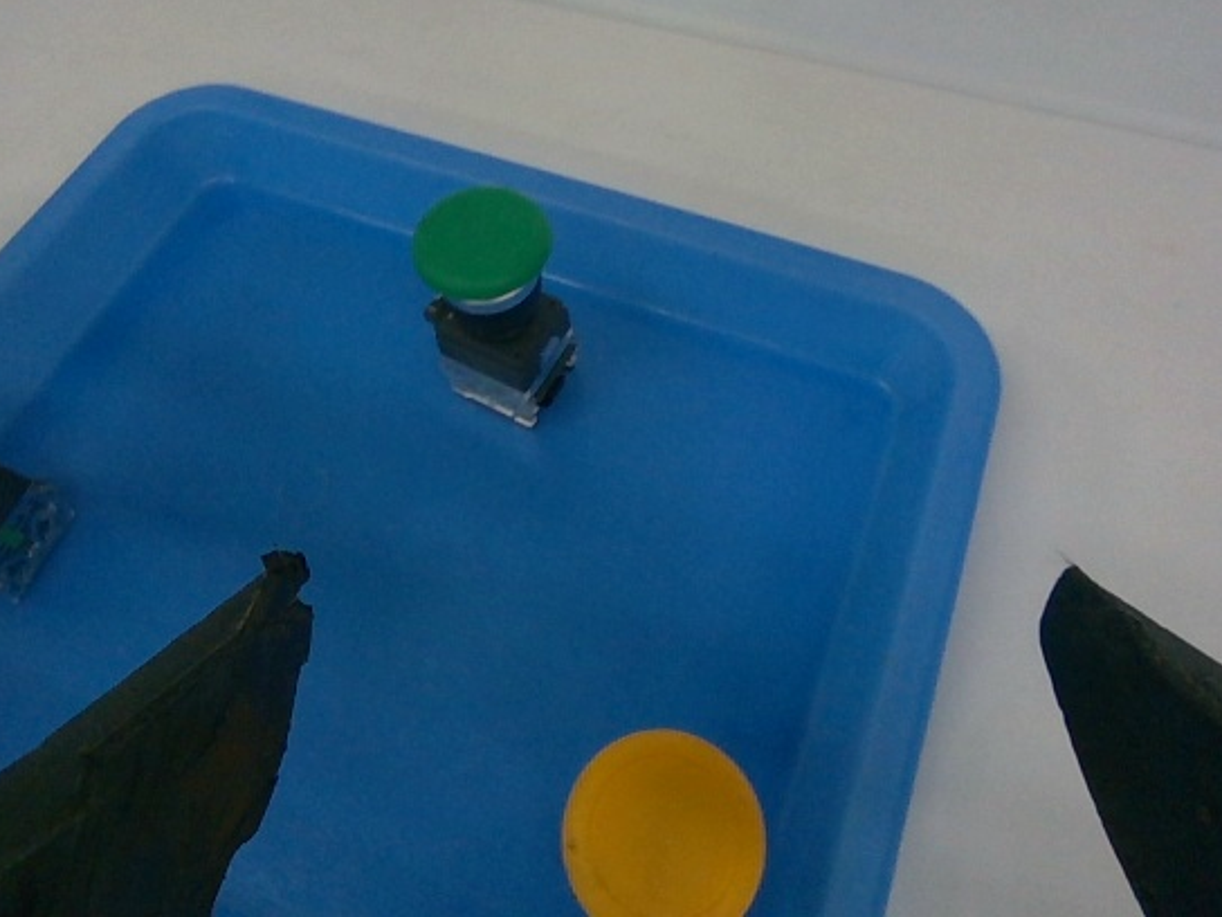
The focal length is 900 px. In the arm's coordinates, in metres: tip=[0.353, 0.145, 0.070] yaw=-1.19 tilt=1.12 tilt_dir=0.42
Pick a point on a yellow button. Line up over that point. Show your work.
Yellow button: at (663, 823)
Going straight down, the gripper lands at: (670, 771)
Error right in the image ≈ -0.001 m
Error up in the image ≈ -0.009 m
Image right, in the arm's axes = (cos(yaw), sin(yaw)) = (cos(-1.19), sin(-1.19)) = (0.372, -0.928)
Image up, in the arm's axes = (-sin(yaw), cos(yaw)) = (0.928, 0.372)
Move = error right × image right + error up × image up = -0.001 × (0.372, -0.928) + (-0.009) × (0.928, 0.372) = (-0.009, -0.002) m
Target = tip + move = (0.353, 0.145) + (-0.009, -0.002) = (0.344, 0.143) m
Distance to move = √((-0.009)² + (-0.002)²) = 0.009 m
Already lined up (within 0.02 m)? 0.009 < 0.02, so yes
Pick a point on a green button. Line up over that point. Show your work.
Green button: at (481, 243)
Going straight down, the gripper lands at: (670, 771)
Error right in the image ≈ -0.049 m
Error up in the image ≈ 0.134 m
Image right, in the arm's axes = (cos(yaw), sin(yaw)) = (cos(-1.19), sin(-1.19)) = (0.372, -0.928)
Image up, in the arm's axes = (-sin(yaw), cos(yaw)) = (0.928, 0.372)
Move = error right × image right + error up × image up = -0.049 × (0.372, -0.928) + 0.134 × (0.928, 0.372) = (0.106, 0.095) m
Target = tip + move = (0.353, 0.145) + (0.106, 0.095) = (0.459, 0.240) m
Distance to move = √(0.106² + 0.095²) = 0.142 m
Already lined up (within 0.02 m)? 0.142 ≥ 0.02, so no
